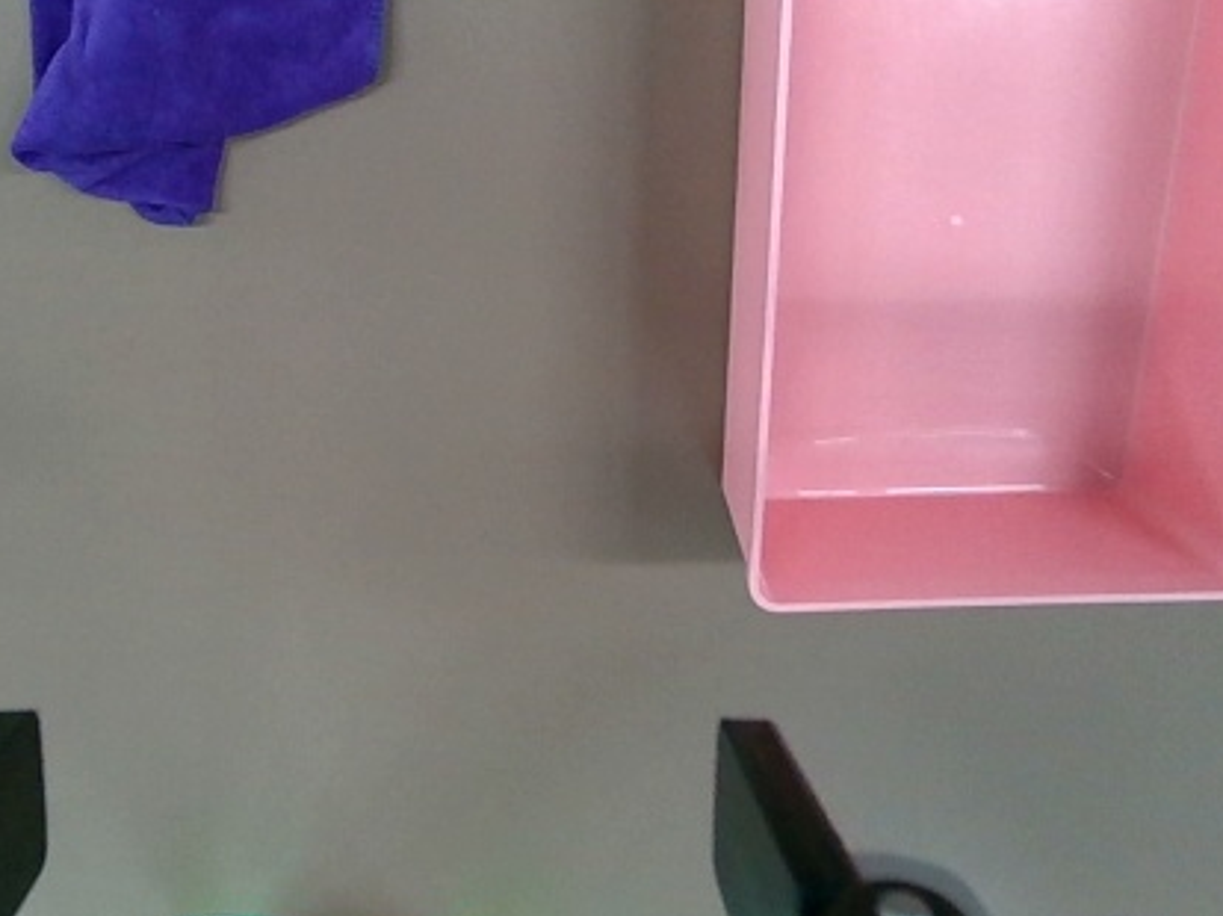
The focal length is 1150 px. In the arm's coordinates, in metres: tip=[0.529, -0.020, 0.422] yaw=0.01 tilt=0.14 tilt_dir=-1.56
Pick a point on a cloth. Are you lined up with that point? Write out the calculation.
Cloth: pixel (190, 45)
Where the gripper would land: (436, 226)
Offset right in the image ≈ -0.109 m
Offset up in the image ≈ 0.091 m
Image right, in the arm's axes = (cos(yaw), sin(yaw)) = (cos(0.01), sin(0.01)) = (1.000, 0.010)
Image up, in the arm's axes = (-sin(yaw), cos(yaw)) = (-0.010, 1.000)
Move = offset right × image right + offset up × image up = -0.109 × (1.000, 0.010) + 0.091 × (-0.010, 1.000) = (-0.110, 0.090) m
Goal = tip + move = (0.529, -0.020) + (-0.110, 0.090) = (0.419, 0.070) m
Distance to move = √((-0.110)² + 0.090²) = 0.142 m
Lined up (within 0.02 m)? 0.142 ≥ 0.02, so no
